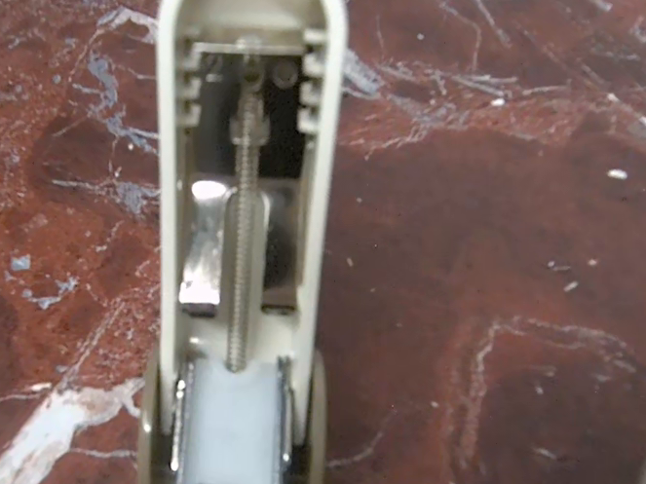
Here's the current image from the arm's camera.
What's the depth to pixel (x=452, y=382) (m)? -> 0.127m
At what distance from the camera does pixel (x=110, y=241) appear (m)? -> 0.142m
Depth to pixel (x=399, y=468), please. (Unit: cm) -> 11.6cm
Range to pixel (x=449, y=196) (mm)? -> 153mm
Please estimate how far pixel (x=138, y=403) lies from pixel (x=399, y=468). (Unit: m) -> 0.049m
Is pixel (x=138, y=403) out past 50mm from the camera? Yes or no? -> yes
